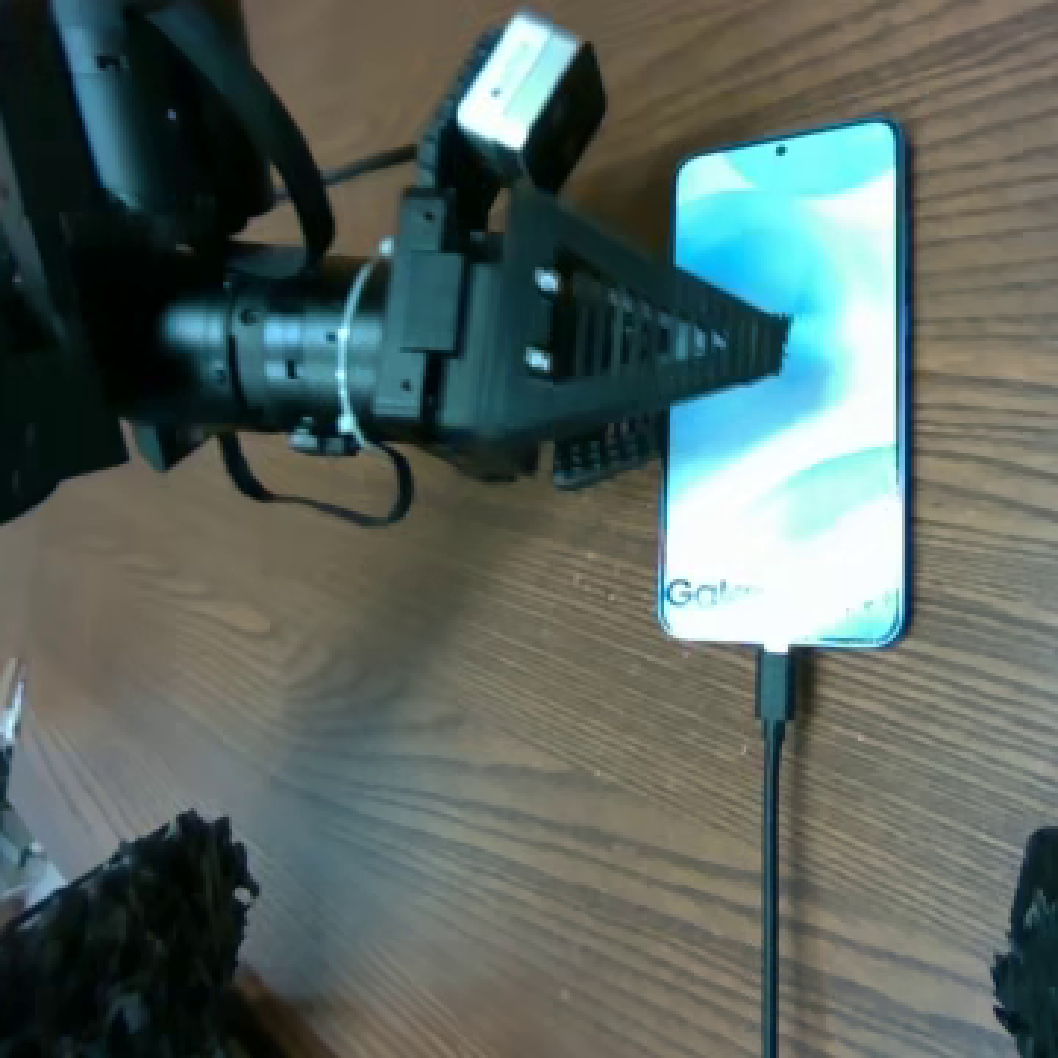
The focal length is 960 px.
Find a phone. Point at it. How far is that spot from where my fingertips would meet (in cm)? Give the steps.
Where the fingertips would meet: at (635, 874), depth ≈ 9.5 cm
Phone: at (786, 445), depth ≈ 29.8 cm
Forward = object depth - fingertip depth = 29.8 - 9.5 = 20.3 cm
Right of the fingertips ≈ 4.7 cm
Down from the fingertips ≈ -5.9 cm
Total distance = sqrt(forward^2 + right^2 + down^2) = sqrt(20.3^2 + 4.7^2 + (-5.9)^2) = 21.7 cm
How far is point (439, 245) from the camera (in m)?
0.246
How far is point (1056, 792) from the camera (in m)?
0.240
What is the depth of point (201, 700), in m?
0.597
